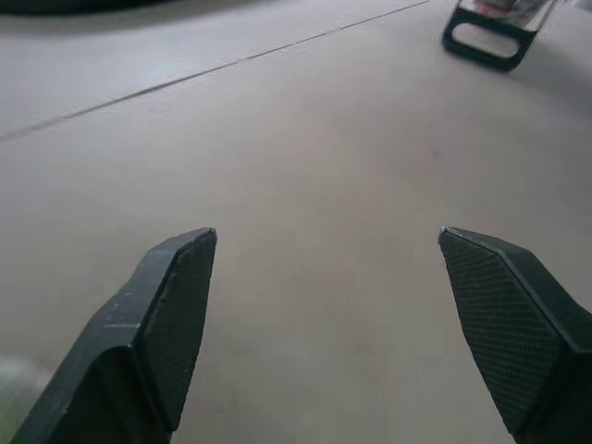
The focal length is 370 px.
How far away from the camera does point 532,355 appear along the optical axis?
2.48 inches

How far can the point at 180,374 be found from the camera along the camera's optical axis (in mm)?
70

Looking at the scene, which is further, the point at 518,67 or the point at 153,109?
the point at 518,67

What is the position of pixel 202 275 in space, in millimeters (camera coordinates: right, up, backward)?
(-22, -12, -87)

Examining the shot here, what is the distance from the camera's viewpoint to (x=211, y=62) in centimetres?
26.1

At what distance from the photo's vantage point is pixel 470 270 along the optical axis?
0.09 m

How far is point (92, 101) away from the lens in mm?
208

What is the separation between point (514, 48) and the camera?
351 mm

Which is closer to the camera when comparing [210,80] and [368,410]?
[368,410]

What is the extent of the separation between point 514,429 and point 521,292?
26 millimetres

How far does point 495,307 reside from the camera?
7.4 centimetres

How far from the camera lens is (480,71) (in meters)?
0.32

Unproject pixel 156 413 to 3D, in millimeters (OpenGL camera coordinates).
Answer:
(-25, -34, -64)

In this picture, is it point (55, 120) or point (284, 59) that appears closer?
point (55, 120)

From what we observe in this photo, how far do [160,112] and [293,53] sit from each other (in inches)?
5.16

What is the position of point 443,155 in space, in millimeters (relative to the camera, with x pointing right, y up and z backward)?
(92, 43, -226)

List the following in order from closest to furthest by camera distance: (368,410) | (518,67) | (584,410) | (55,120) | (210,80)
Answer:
(584,410), (368,410), (55,120), (210,80), (518,67)

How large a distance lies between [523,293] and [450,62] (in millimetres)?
318

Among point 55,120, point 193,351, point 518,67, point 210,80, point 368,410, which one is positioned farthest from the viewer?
point 518,67

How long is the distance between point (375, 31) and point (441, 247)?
1.007ft

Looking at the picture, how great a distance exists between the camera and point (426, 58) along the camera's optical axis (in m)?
0.32

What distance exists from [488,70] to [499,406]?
334 mm

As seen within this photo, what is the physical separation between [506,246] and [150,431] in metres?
0.08
